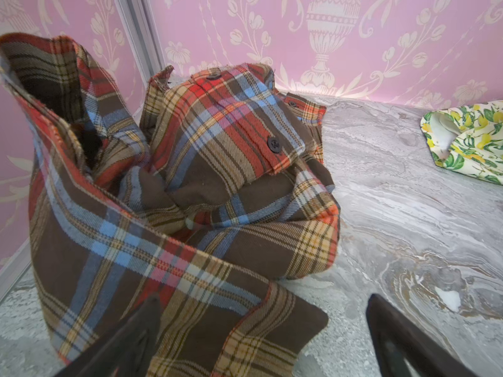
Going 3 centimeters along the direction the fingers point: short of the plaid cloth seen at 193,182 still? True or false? true
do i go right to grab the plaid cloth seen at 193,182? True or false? false
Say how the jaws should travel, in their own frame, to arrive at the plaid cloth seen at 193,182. left: 4.9 centimeters / up: 2.2 centimeters / forward: 7.5 centimeters
